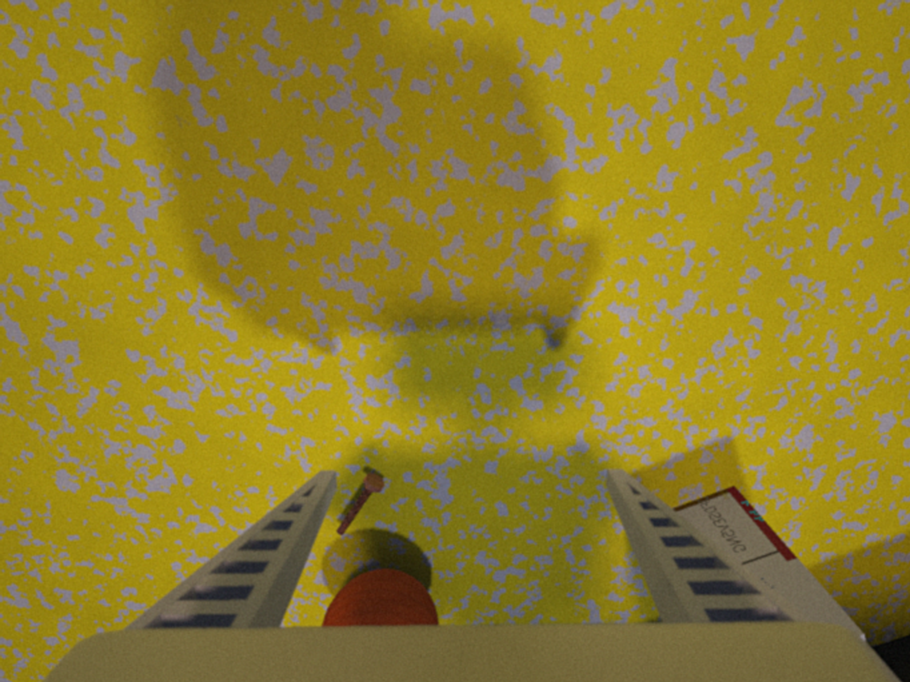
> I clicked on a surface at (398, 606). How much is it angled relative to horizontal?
Around 74 deg.
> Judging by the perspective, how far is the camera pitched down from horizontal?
Around 71 deg.
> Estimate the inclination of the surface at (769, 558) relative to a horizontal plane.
Around 90 deg.
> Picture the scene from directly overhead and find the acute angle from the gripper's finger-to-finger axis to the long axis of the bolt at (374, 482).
Around 57 deg.
